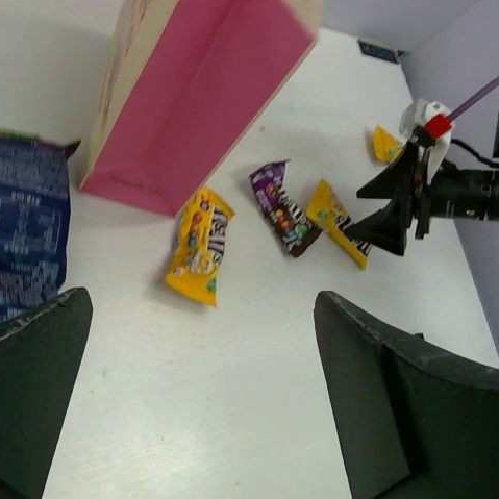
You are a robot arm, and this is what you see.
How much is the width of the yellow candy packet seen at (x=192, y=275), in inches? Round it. 2 in.
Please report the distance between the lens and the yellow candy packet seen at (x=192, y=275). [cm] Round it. 41 cm.
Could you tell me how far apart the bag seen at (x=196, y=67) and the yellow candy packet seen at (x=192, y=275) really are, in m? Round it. 0.21 m.
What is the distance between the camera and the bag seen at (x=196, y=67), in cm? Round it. 26 cm.
